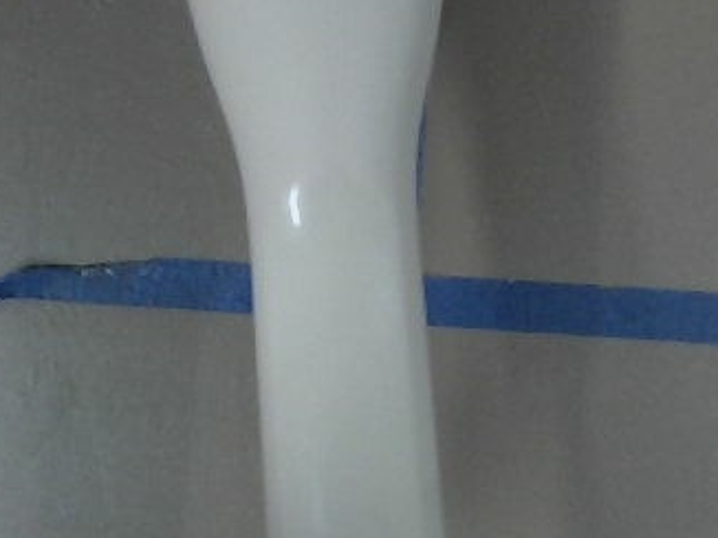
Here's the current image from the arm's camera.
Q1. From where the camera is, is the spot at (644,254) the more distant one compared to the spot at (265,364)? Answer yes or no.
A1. yes

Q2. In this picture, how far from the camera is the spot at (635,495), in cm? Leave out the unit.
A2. 19.9

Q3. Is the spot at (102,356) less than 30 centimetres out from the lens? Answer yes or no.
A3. yes

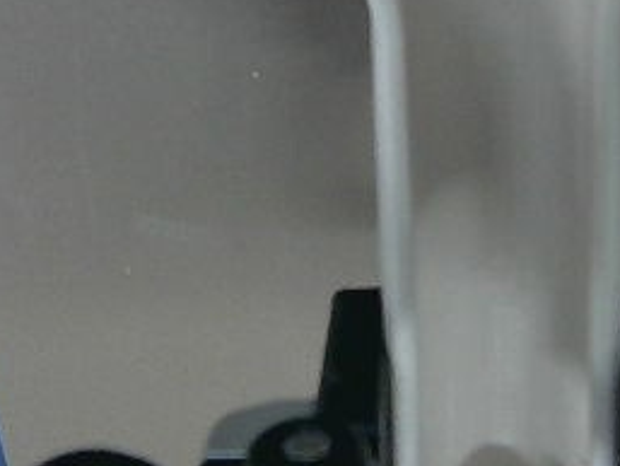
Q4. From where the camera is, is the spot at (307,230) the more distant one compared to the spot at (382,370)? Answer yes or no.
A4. yes

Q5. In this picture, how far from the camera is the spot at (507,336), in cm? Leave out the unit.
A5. 16.1

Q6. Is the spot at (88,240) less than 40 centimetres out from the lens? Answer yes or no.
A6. yes

